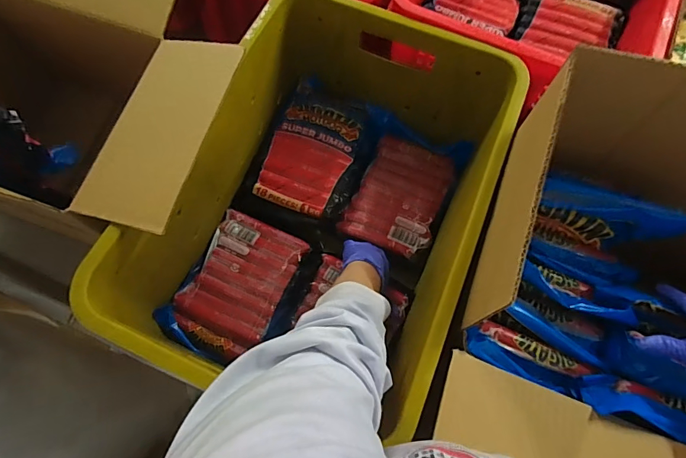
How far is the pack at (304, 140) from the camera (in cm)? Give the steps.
Edge pixels: (319, 81), (270, 202)
Physical size ≈ 21.7 cm
Size in pixels = √((319 − 270)² + (202 − 81)²) = 131 px
Focal length ≈ 410 px
Distance = focal length × physical size / size in pixels = 410 × 21.7 / 131 = 67.9 cm
